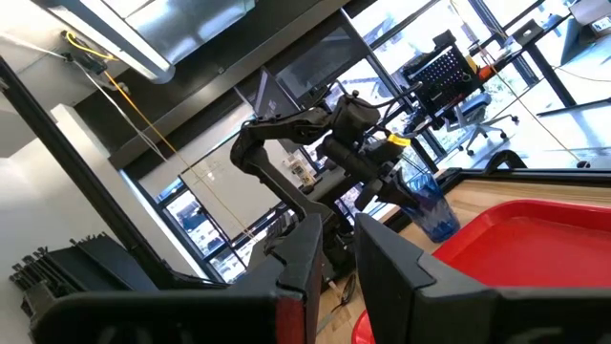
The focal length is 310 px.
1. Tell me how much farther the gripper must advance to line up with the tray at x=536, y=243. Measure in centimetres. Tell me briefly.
Still 26.5 cm.
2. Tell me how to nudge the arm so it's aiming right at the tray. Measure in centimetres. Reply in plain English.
29.7 cm to the right and 18.3 cm down, then it's aligned.
